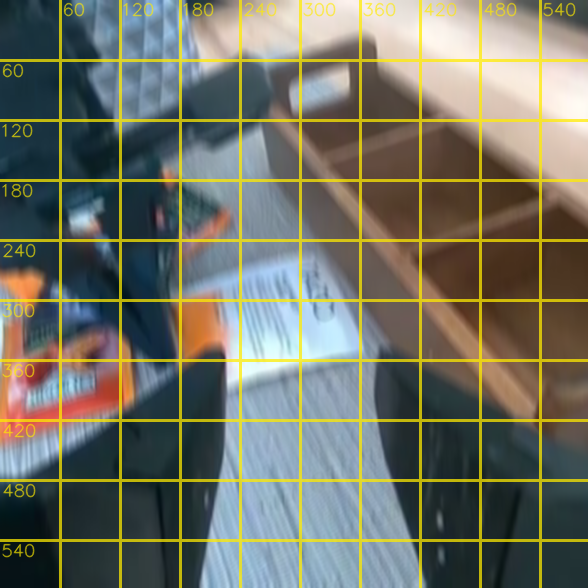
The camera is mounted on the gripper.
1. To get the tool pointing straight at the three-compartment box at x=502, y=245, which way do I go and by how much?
right: 8 cm and up: 0 cm
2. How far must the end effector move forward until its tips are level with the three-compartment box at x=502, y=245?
10 cm
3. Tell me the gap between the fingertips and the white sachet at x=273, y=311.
14 cm
